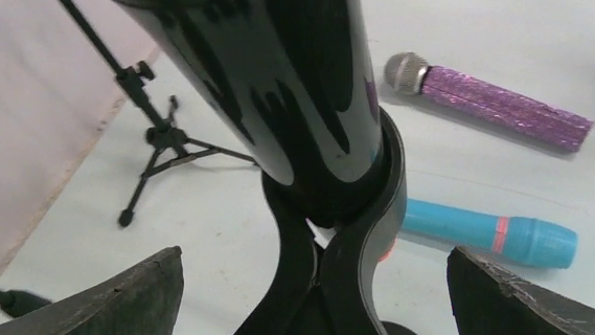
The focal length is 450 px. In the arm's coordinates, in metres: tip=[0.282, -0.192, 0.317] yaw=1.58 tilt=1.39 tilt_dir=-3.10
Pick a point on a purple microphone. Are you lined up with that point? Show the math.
Purple microphone: pixel (453, 89)
Spot straight below the gripper: (314, 258)
Gap right in the picture ≈ 0.103 m
Gap up in the picture ≈ 0.310 m
Picture right, in the arm's axes = (cos(yaw), sin(yaw)) = (cos(1.58), sin(1.58)) = (-0.009, 1.000)
Picture up, in the arm's axes = (-sin(yaw), cos(yaw)) = (-1.000, -0.009)
Move = gap right × picture right + gap up × picture up = 0.103 × (-0.009, 1.000) + 0.310 × (-1.000, -0.009) = (-0.311, 0.100) m
Target = tip + move = (0.282, -0.192) + (-0.311, 0.100) = (-0.029, -0.092) m
Length of the move = √((-0.311)² + 0.100²) = 0.327 m
Lined up (within 0.02 m)? 0.327 ≥ 0.02, so no
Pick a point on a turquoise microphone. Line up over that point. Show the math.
Turquoise microphone: pixel (535, 242)
Spot straight below the gripper: (314, 258)
Gap right in the picture ≈ 0.146 m
Gap up in the picture ≈ 0.111 m
Picture right, in the arm's axes = (cos(yaw), sin(yaw)) = (cos(1.58), sin(1.58)) = (-0.009, 1.000)
Picture up, in the arm's axes = (-sin(yaw), cos(yaw)) = (-1.000, -0.009)
Move = gap right × picture right + gap up × picture up = 0.146 × (-0.009, 1.000) + 0.111 × (-1.000, -0.009) = (-0.112, 0.145) m
Target = tip + move = (0.282, -0.192) + (-0.112, 0.145) = (0.170, -0.047) m
Length of the move = √((-0.112)² + 0.145²) = 0.183 m
Lined up before the move (within 0.02 m)? 0.183 ≥ 0.02, so no
